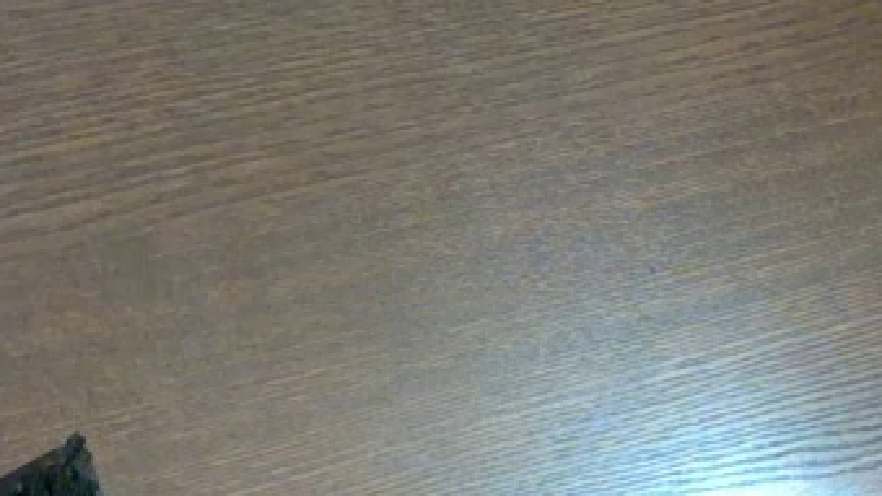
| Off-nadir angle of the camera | 9° |
